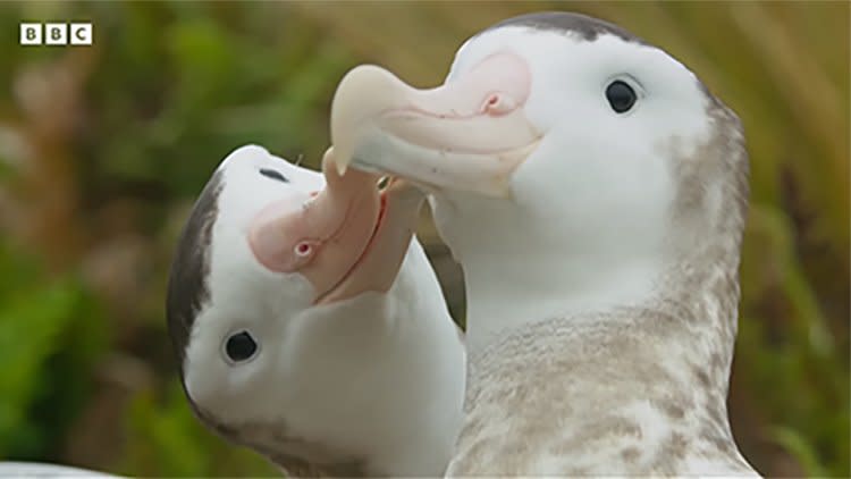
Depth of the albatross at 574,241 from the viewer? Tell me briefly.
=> Depth: 1.36 m.
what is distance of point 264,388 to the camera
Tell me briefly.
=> 1.56 m, roughly.
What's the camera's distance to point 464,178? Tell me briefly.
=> Looks like 1.35 m.
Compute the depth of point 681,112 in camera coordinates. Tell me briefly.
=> The camera is 1.38 m from point 681,112.
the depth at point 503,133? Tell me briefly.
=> The depth is 1.36 m.
